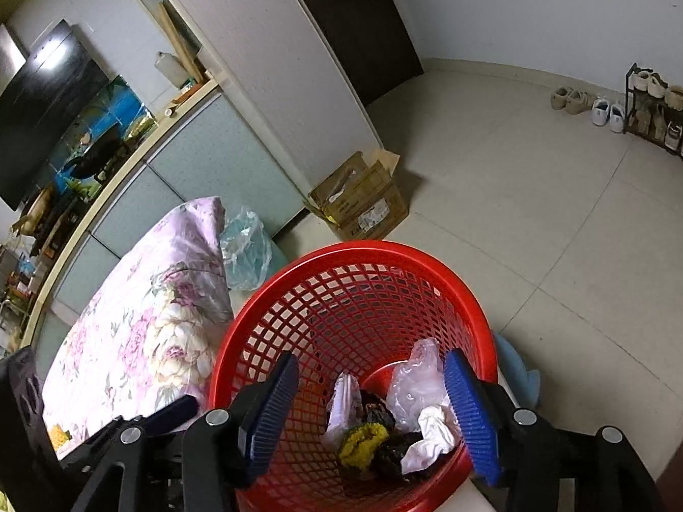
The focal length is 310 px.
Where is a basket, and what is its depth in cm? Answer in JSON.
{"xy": [353, 307], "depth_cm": 27.8}
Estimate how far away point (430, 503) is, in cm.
12.0
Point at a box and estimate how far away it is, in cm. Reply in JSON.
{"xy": [362, 204], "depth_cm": 102.0}
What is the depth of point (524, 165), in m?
1.064
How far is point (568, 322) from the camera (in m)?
0.715
